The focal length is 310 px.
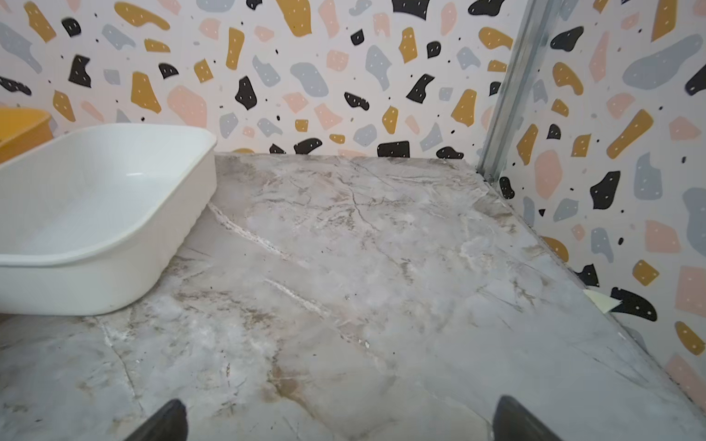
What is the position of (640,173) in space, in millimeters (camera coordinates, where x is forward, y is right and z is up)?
(331, 290, 43)

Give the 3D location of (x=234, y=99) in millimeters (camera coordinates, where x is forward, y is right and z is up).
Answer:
(480, -184, 173)

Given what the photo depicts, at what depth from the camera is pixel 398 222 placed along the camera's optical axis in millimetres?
367

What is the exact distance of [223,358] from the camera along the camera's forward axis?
209 mm

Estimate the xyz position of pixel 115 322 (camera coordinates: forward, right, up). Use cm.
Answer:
(22.3, -17.8, -7.2)

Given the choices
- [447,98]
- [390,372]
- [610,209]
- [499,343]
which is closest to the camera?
[390,372]

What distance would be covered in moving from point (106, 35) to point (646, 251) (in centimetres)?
68.8

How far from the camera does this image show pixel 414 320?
252mm

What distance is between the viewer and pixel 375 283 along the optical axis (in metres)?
0.282

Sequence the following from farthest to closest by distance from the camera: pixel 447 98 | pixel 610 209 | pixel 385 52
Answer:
pixel 447 98
pixel 385 52
pixel 610 209

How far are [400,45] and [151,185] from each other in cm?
38.4

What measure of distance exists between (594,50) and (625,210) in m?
0.184

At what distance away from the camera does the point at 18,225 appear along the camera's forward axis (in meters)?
0.270

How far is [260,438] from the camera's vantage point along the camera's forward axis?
0.172 metres

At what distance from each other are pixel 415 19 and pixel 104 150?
435mm

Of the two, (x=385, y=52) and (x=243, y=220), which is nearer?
(x=243, y=220)

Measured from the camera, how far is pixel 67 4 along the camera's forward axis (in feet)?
1.320

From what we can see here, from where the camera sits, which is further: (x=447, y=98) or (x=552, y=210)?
(x=447, y=98)

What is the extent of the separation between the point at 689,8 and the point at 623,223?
0.187m

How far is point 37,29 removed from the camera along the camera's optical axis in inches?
16.15

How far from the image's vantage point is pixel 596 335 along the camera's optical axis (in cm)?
25.8

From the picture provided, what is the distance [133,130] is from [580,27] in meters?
0.561

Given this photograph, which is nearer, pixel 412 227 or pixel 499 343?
pixel 499 343
